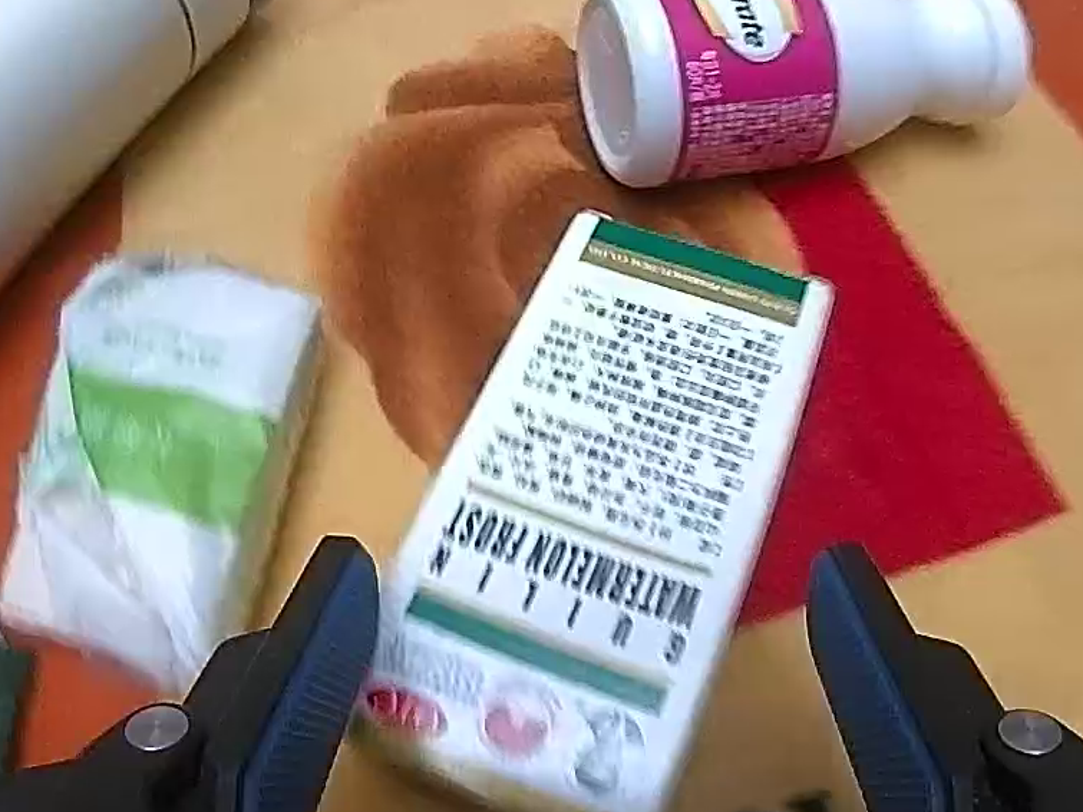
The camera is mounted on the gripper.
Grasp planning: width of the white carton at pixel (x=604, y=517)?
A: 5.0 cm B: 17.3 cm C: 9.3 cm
A
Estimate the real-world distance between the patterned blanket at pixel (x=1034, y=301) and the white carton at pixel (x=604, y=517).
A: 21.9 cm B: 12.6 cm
B
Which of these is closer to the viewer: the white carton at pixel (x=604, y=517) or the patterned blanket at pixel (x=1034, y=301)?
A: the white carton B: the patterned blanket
A
